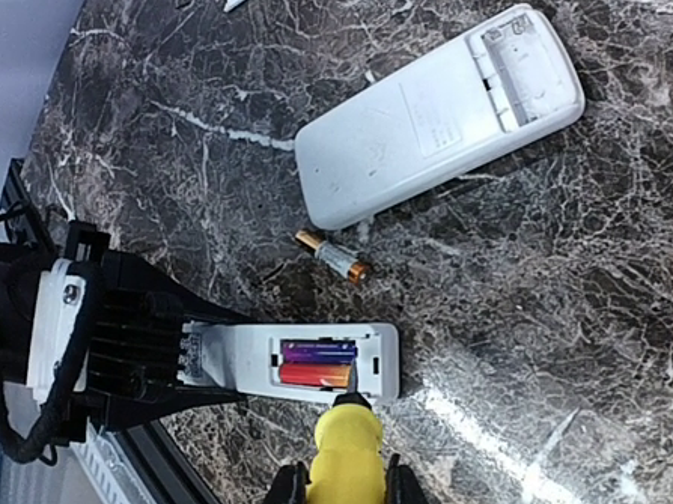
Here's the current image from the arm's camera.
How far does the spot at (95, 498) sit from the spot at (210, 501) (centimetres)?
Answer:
16.7 centimetres
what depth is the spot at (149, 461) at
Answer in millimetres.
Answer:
334 millimetres
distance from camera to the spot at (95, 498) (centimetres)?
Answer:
38.2 centimetres
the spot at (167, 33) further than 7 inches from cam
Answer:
yes
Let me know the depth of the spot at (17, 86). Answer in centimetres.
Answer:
52.9 centimetres
